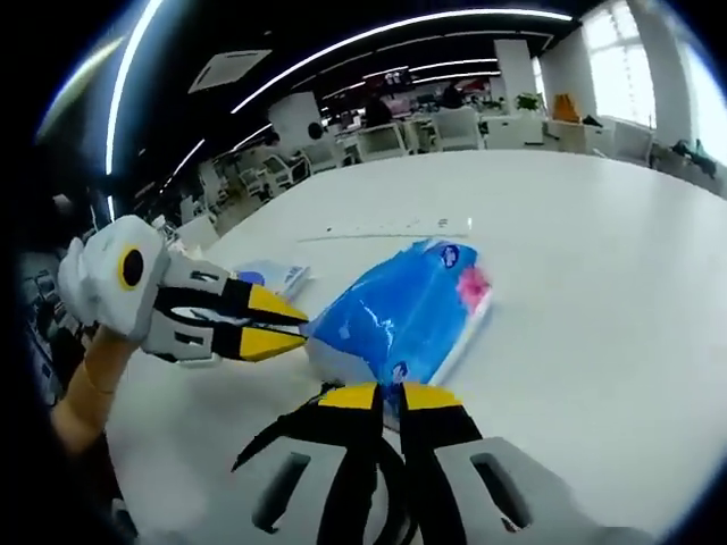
The camera is separated from the point at (376, 142) by 2.08 meters.
The additional distance from the camera to the point at (249, 202), beyond the point at (526, 281), is 3.68 meters.
The Euclidean distance from the point at (282, 260) to the point at (435, 336) measures 0.32 meters.
The segment joining the point at (376, 142) and the point at (495, 132) has a length of 1.39 meters.
The distance between the lens and the point at (282, 260) is 0.38 meters.
The range from the camera to the point at (495, 132) is 2.17 meters.
Between the point at (337, 157) and the point at (435, 336), the one lying at greater depth is the point at (337, 157).
